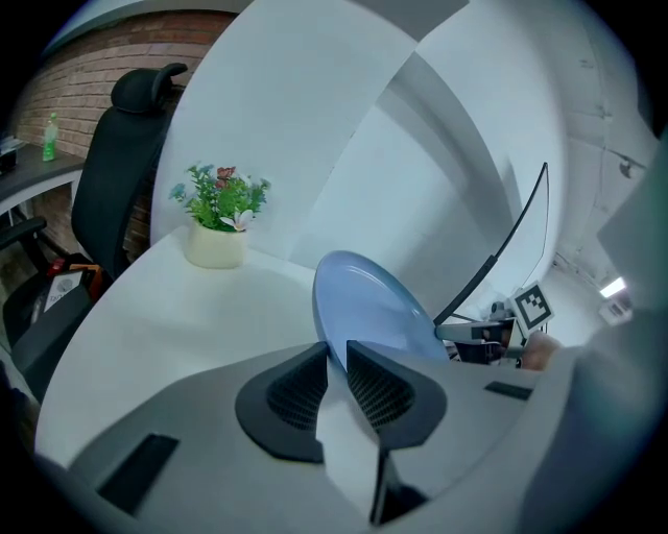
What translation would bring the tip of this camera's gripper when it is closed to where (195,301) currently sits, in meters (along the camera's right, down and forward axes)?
(-0.225, 0.002, 0.079)

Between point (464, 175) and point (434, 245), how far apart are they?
41.1 centimetres

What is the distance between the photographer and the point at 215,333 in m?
0.175

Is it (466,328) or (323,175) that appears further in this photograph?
(323,175)

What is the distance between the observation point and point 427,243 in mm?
777

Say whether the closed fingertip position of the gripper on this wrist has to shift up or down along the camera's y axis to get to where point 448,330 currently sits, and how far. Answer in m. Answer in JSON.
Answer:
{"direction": "down", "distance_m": 0.050}

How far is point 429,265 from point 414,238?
0.253 m

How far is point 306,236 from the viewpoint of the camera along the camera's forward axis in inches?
23.44

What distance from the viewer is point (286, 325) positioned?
0.256 metres

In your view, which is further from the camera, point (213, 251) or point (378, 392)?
point (213, 251)

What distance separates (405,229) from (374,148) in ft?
1.258

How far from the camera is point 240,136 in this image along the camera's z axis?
245mm

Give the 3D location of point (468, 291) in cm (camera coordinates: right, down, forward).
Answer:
(58.2, 11.6, 58.0)

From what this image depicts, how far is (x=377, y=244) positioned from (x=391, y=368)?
0.670 metres

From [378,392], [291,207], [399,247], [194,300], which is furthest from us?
[399,247]

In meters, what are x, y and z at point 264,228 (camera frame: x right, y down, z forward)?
(-0.180, -0.091, 0.362)

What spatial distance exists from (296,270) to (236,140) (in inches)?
13.53

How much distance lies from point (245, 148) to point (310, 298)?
0.363 meters

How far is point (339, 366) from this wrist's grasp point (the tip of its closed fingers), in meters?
0.022

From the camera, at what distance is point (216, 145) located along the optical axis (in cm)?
23.9

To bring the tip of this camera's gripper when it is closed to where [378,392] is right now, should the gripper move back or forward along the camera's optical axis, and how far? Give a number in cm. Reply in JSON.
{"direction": "back", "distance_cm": 3.7}

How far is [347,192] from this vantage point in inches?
21.40

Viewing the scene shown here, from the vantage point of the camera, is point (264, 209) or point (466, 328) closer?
point (466, 328)

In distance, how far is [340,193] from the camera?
0.541m

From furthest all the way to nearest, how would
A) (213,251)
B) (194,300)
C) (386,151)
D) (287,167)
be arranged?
(386,151) → (287,167) → (213,251) → (194,300)

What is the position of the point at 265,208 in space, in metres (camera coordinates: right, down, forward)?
(-0.168, -0.135, 0.337)

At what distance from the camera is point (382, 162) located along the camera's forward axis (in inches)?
20.18
